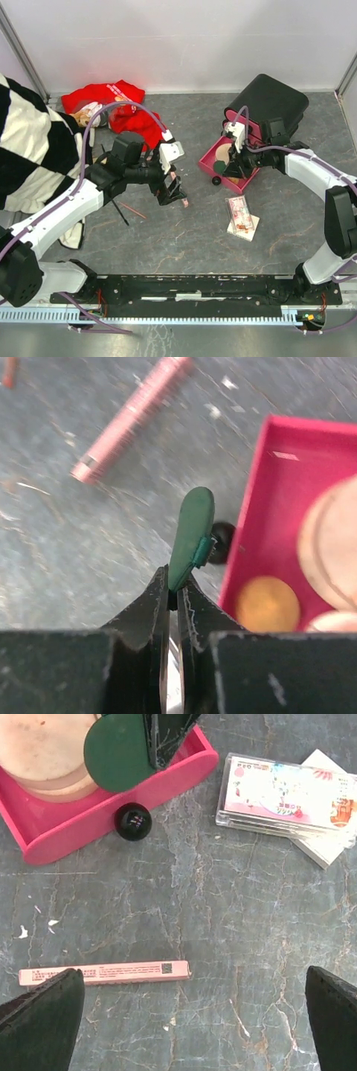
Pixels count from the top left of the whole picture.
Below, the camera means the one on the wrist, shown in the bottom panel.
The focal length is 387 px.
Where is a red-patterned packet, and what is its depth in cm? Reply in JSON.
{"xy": [287, 792], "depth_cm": 31.8}
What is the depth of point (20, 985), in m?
0.290
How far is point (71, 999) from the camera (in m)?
0.134
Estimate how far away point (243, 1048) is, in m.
0.309
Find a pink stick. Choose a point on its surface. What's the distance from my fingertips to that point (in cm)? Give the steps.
Where the fingertips would meet: pixel (193, 977), depth ≈ 14.9 cm
Pink stick: pixel (104, 973), depth ≈ 29.4 cm
Ahead = object depth - fingertip depth = 29.4 - 14.9 = 14.5 cm
Right of the fingertips ≈ -7.0 cm
Down from the fingertips ≈ 1.5 cm
Total distance = sqrt(ahead^2 + right^2 + down^2) = sqrt(14.5^2 + (-7.0)^2 + 1.5^2) = 16.2 cm
